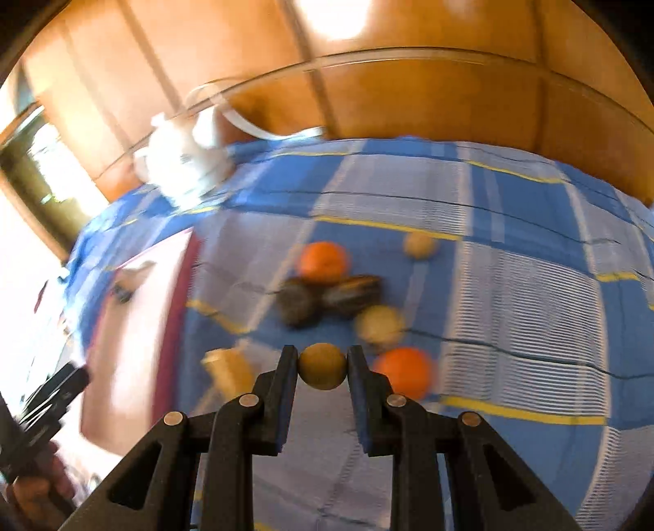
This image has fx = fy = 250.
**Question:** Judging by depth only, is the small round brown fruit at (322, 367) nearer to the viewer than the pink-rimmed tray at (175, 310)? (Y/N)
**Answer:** Y.

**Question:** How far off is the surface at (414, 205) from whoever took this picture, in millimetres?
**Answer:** About 259 millimetres.

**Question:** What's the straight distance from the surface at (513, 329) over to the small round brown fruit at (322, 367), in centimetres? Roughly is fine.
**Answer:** About 16 centimetres.

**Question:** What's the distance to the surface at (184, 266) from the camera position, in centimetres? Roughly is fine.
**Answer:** About 28 centimetres.

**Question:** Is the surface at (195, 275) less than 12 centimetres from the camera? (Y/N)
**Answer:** N.

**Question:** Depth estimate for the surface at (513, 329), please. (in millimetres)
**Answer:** About 158 millimetres.

